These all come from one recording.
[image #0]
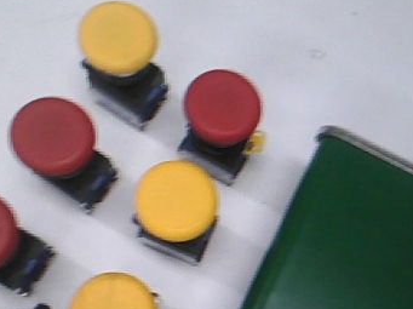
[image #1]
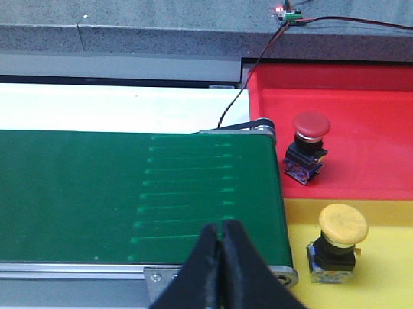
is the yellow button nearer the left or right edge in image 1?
right
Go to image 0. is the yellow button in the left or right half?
left
